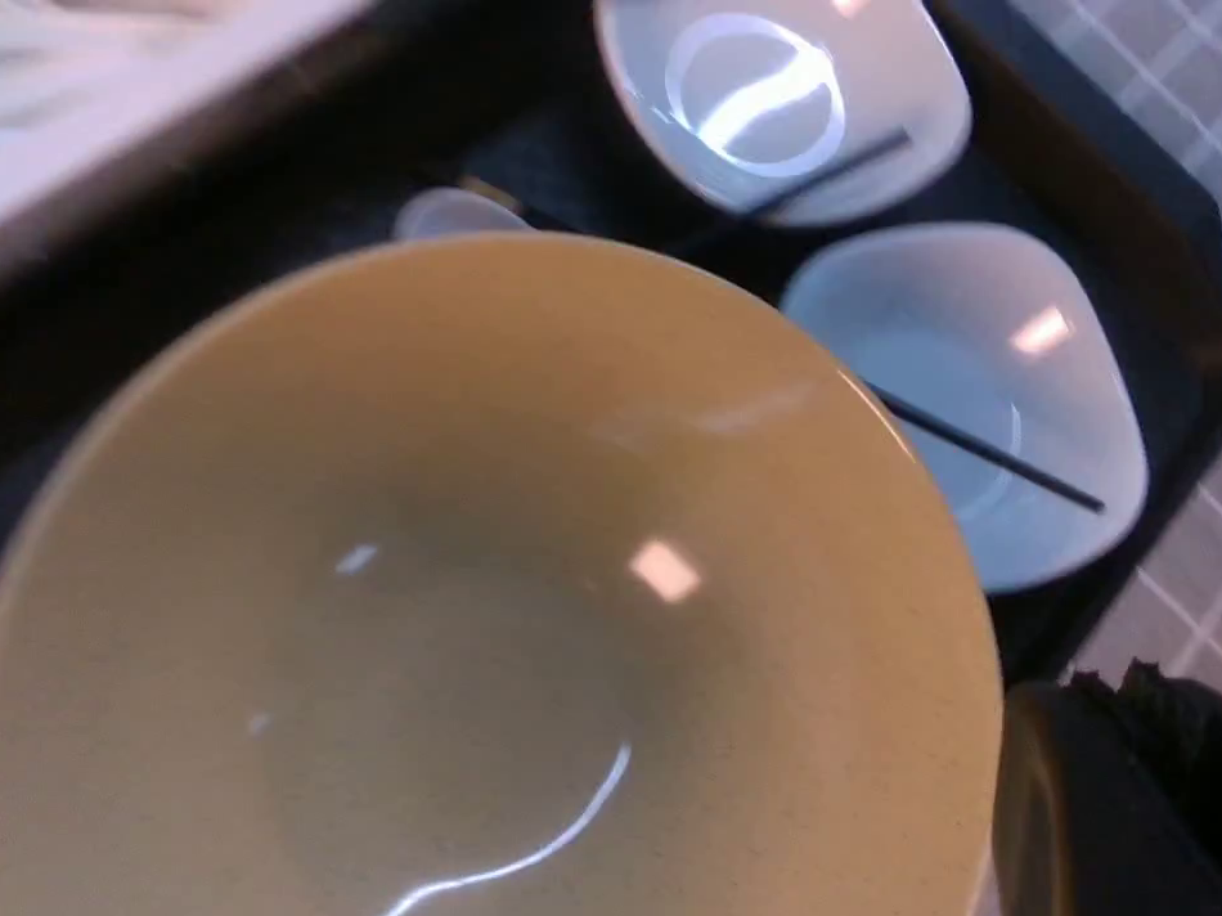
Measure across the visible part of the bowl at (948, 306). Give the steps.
True size ≈ 13.3 cm
Edges: (884, 231), (1113, 545)
Size in the image = √((1113 - 884)² + (545 - 231)²) = 389 px
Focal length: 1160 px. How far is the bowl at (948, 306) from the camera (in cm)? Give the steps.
Depth = focal length · true size / size in the image = 1160 · 13.3 / 389 = 39.7 cm
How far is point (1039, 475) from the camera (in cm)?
39.2
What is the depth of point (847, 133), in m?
0.41
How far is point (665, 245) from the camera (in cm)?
38.6
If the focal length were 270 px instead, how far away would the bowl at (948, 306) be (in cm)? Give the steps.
Depth = focal length · true size / size in the image = 270 · 13.3 / 389 = 9.2 cm
